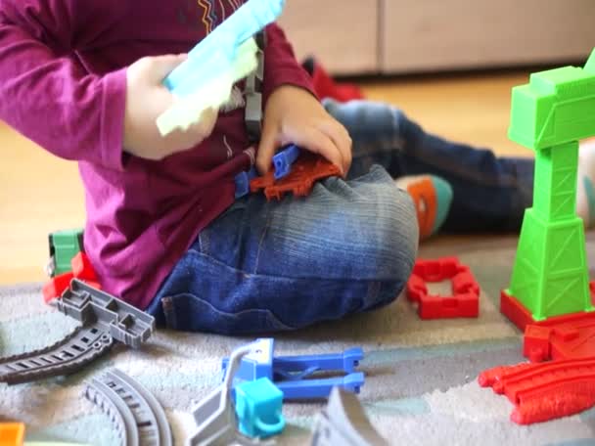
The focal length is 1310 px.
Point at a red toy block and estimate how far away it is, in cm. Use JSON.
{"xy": [296, 177], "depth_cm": 111.1}
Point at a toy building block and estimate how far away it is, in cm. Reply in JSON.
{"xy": [300, 371], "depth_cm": 102.9}
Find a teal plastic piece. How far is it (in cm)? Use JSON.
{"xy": [259, 408], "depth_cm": 95.5}
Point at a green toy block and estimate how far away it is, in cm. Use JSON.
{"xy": [64, 249], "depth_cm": 116.6}
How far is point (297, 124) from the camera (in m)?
1.113
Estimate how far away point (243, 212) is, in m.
1.094
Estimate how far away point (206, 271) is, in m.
1.080
